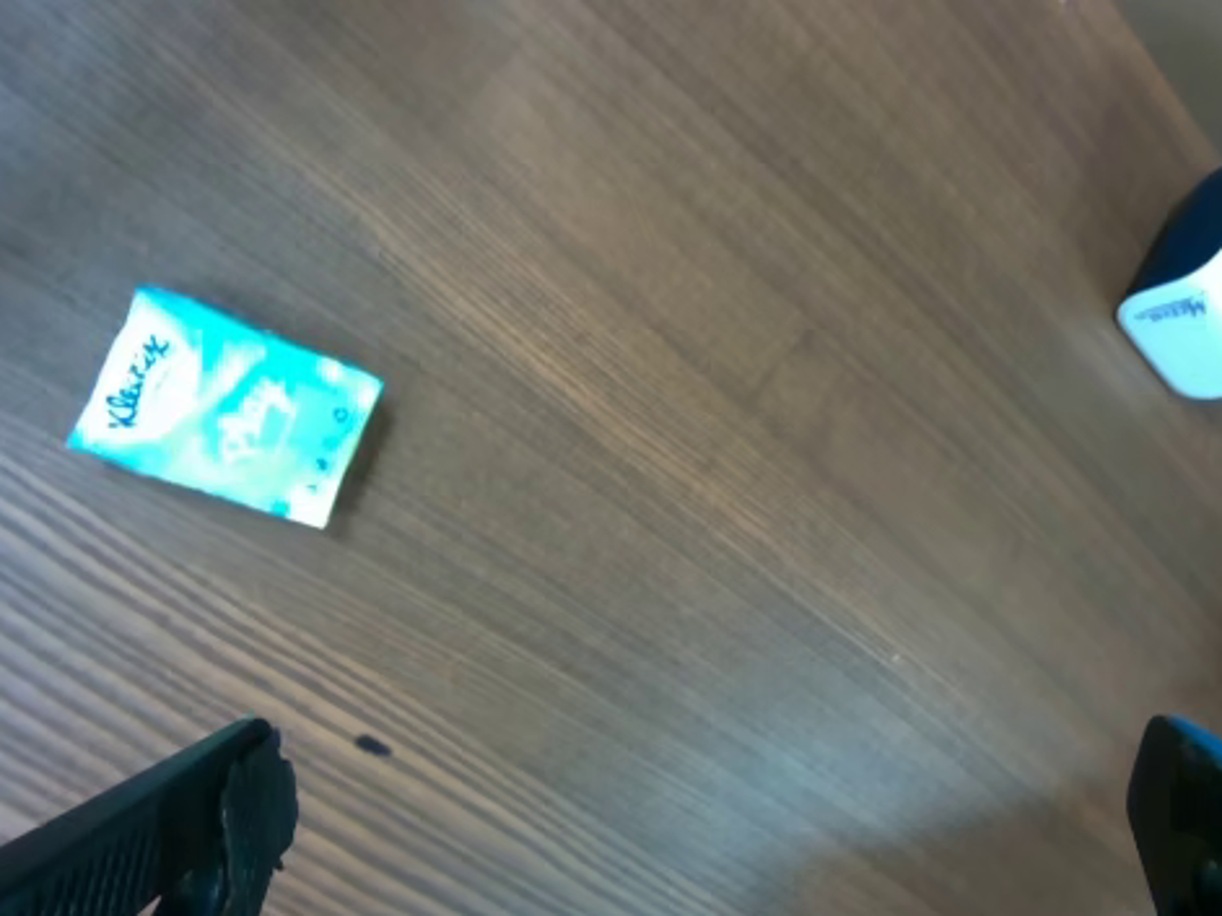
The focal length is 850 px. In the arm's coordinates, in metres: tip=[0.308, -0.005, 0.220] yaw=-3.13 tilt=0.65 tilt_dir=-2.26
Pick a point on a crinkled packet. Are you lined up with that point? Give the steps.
Crinkled packet: at (224, 411)
Spot straight below the gripper: (422, 571)
Gap right in the picture ≈ -0.062 m
Gap up in the picture ≈ 0.053 m
Picture right, in the arm's axes = (cos(yaw), sin(yaw)) = (cos(-3.13), sin(-3.13)) = (-1.000, -0.012)
Picture up, in the arm's axes = (-sin(yaw), cos(yaw)) = (0.012, -1.000)
Move = gap right × picture right + gap up × picture up = -0.062 × (-1.000, -0.012) + 0.053 × (0.012, -1.000) = (0.063, -0.052) m
Target = tip + move = (0.308, -0.005) + (0.063, -0.052) = (0.371, -0.057) m
Length of the move = √(0.063² + (-0.052)²) = 0.082 m
Lined up (within 0.02 m)? 0.082 ≥ 0.02, so no
